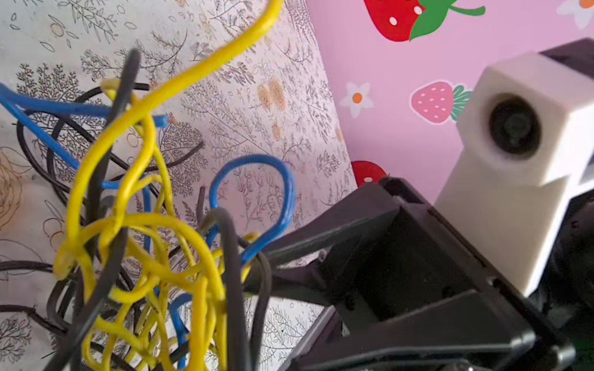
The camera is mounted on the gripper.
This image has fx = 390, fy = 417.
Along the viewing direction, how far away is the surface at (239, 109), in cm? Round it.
37 centimeters
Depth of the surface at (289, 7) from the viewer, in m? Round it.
0.59 meters
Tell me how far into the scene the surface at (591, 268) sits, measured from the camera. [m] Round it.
0.20 meters
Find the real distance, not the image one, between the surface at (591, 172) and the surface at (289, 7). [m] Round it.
0.52 meters
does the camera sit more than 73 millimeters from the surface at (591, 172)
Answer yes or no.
Yes
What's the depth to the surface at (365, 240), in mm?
187 millimeters
